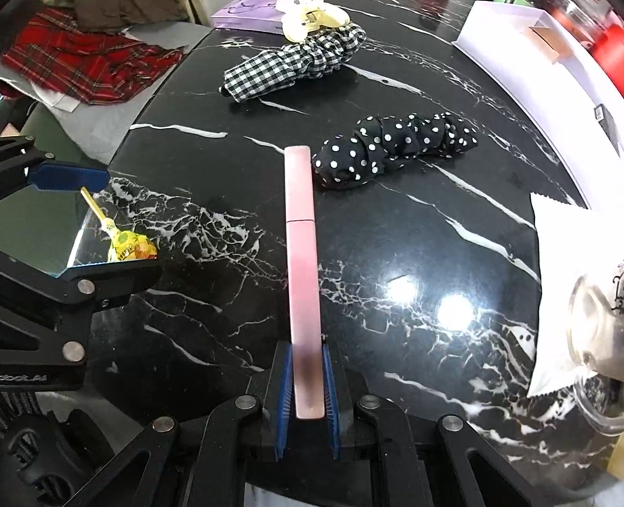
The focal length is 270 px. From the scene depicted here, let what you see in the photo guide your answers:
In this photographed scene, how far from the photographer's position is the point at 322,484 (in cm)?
11.1

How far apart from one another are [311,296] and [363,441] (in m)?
0.067

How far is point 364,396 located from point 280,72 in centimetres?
16.3

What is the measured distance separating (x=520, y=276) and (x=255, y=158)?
0.558ft

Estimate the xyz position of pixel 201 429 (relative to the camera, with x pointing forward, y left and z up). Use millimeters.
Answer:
(63, 33, -51)

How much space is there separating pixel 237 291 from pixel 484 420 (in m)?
0.162

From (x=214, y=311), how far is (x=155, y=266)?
39 mm

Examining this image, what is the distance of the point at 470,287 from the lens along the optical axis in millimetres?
127

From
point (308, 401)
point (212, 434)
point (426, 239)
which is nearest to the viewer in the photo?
point (212, 434)

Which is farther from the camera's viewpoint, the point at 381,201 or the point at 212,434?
the point at 381,201

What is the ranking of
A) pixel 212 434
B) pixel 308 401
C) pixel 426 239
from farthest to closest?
pixel 426 239 → pixel 308 401 → pixel 212 434

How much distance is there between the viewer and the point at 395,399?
11.9 centimetres

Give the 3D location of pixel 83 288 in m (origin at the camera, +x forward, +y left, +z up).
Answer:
(0.068, 0.079, -0.010)

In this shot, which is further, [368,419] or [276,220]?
[276,220]

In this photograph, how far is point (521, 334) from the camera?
0.398 ft

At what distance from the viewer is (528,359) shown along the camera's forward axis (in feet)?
0.388

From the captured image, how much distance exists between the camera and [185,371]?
12.3 centimetres

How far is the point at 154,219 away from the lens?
138 mm

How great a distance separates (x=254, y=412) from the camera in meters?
0.068

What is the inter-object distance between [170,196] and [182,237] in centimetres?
2.8

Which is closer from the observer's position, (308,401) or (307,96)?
(308,401)

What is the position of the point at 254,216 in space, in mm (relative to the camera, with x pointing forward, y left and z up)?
(136, 30, 19)

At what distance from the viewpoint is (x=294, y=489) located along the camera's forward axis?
11.2 centimetres
